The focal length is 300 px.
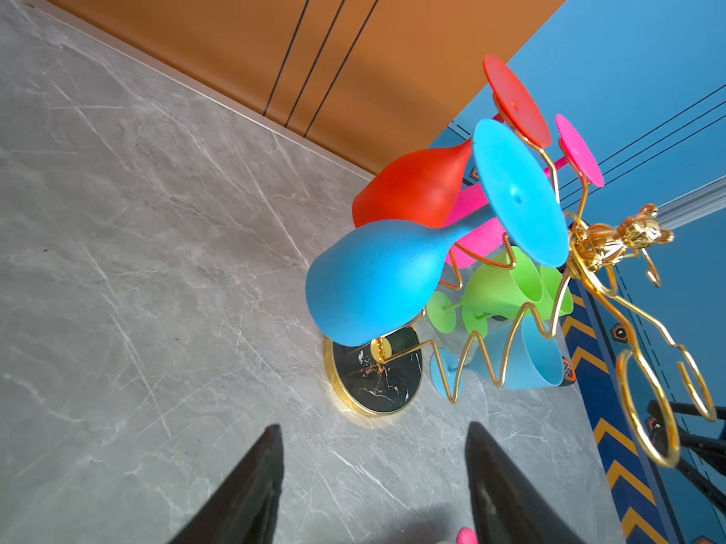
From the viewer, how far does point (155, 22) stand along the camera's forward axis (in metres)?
0.414

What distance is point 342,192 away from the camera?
1.730ft

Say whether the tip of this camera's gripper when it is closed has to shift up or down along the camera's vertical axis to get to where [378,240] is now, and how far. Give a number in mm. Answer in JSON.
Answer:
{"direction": "up", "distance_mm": 69}

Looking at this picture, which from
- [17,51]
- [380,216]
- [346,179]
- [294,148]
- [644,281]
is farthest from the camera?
[644,281]

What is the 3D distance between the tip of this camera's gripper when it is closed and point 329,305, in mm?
137

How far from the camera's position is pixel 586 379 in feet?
2.529

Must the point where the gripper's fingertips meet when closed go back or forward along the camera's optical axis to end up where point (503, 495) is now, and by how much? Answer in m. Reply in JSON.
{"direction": "back", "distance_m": 0.025}

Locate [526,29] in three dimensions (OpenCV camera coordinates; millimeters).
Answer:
(225, -312, 403)

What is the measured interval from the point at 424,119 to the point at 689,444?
504mm

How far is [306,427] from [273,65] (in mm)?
469

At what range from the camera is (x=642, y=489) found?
0.635 meters

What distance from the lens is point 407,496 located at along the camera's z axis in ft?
1.260

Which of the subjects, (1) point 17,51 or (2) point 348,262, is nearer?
(2) point 348,262

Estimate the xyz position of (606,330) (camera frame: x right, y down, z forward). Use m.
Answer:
(0.630, 0.140, 0.761)

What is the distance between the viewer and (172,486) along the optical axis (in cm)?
27.4

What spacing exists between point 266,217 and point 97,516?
313mm

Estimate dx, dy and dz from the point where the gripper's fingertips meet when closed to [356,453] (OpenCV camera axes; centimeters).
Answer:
(-1.1, 15.3, 27.5)

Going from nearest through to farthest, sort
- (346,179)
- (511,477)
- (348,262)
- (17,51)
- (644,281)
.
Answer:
(511,477) → (348,262) → (17,51) → (346,179) → (644,281)

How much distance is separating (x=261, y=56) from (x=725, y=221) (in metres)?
0.966

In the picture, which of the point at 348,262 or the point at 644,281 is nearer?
the point at 348,262

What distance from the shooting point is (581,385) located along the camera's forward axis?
77.7 centimetres

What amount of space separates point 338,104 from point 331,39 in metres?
0.093

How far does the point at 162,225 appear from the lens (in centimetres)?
35.0

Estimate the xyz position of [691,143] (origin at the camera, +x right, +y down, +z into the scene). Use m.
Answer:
(0.627, -0.230, 0.549)

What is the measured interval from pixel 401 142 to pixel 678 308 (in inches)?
28.11

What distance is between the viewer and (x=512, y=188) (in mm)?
146

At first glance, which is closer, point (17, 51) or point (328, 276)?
point (328, 276)
